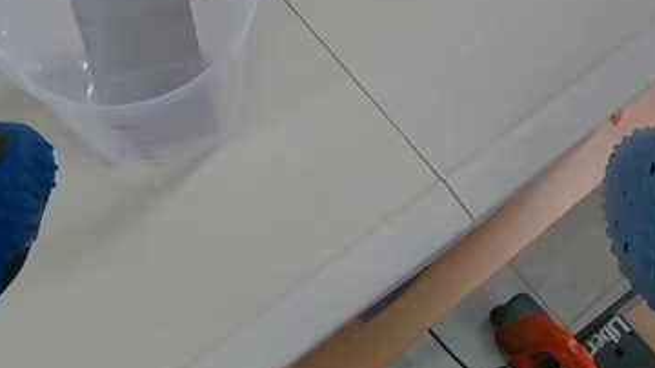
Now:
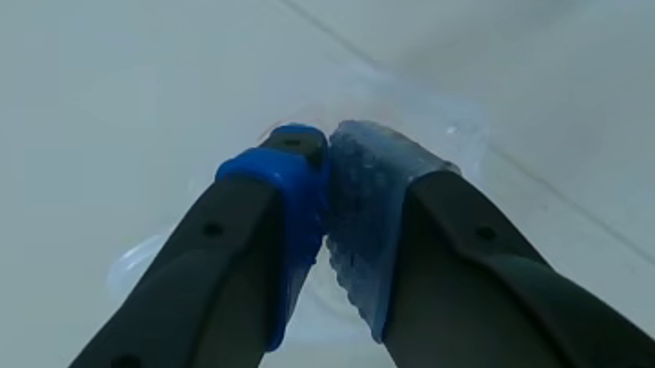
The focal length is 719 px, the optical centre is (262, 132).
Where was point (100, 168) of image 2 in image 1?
out of view
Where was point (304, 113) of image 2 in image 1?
out of view
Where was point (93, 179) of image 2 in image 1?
out of view
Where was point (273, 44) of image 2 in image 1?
out of view
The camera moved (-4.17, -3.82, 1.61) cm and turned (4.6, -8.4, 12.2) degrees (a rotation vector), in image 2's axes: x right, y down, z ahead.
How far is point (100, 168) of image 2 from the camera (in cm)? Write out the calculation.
In image 1: out of view, so can't triangulate
Depth ≈ 35.7 cm
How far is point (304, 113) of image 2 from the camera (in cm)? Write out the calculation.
In image 1: out of view, so can't triangulate
Depth ≈ 34.6 cm
